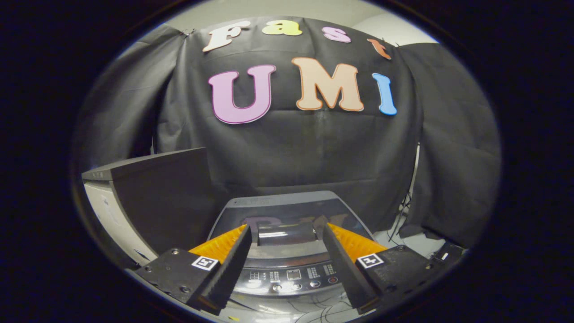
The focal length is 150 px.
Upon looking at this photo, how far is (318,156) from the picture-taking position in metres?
0.625

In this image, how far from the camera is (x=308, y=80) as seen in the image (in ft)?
1.675

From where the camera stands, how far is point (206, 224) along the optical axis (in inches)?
12.06

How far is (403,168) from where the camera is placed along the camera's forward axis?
2.276 ft

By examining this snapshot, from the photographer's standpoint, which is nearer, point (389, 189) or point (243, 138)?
point (243, 138)

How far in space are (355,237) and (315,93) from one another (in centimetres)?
60.7

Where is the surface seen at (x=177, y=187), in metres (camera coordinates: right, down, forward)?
(-0.207, 0.043, 0.211)

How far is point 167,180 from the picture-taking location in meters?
0.179

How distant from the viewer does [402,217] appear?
3.188 feet

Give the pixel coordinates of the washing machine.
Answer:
(290, 233)

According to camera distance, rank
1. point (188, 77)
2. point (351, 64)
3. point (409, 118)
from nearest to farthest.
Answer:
1. point (188, 77)
2. point (351, 64)
3. point (409, 118)

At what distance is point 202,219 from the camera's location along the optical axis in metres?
0.293

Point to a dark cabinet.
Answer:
[157,197]

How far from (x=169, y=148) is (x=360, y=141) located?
2.955ft

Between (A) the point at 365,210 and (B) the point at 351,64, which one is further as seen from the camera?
(A) the point at 365,210

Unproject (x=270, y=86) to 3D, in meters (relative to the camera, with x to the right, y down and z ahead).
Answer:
(-0.079, -0.379, 0.513)

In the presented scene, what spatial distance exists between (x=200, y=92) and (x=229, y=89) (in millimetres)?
151

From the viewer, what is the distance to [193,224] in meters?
0.243

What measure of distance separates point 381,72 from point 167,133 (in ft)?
3.835
